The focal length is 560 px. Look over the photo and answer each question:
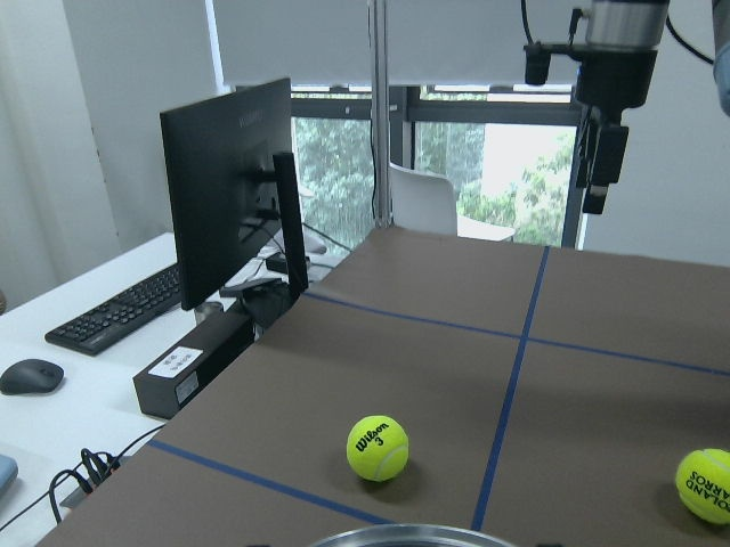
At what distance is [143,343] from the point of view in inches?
39.62

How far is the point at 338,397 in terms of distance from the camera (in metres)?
0.710

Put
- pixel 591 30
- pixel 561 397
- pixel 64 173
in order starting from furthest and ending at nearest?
pixel 64 173
pixel 561 397
pixel 591 30

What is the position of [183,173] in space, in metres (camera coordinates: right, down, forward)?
(-0.330, -0.145, 0.801)

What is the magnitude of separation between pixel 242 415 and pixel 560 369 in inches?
17.00

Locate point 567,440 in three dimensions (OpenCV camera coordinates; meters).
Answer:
(0.183, 0.196, 0.655)

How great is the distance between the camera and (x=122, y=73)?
2.014 meters

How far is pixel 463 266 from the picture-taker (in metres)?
1.060

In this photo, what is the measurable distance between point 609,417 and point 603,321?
243 millimetres

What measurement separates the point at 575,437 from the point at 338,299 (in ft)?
1.496

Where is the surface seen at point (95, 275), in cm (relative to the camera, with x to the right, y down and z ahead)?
(-74.8, 0.2, 130.8)

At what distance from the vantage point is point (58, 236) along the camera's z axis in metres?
2.136

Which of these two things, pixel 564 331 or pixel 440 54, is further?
pixel 440 54

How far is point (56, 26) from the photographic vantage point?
179.0 cm

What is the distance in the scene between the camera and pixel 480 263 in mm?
1070

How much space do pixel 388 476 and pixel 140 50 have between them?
6.886ft

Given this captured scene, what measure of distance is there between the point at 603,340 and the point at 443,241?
1.404ft

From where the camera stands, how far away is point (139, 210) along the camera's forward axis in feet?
6.956

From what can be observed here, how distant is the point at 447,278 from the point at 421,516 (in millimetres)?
519

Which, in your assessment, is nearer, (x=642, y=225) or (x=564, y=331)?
(x=564, y=331)

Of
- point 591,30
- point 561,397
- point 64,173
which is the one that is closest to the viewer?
point 591,30

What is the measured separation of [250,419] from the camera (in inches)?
26.32

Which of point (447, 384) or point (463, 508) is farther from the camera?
point (447, 384)
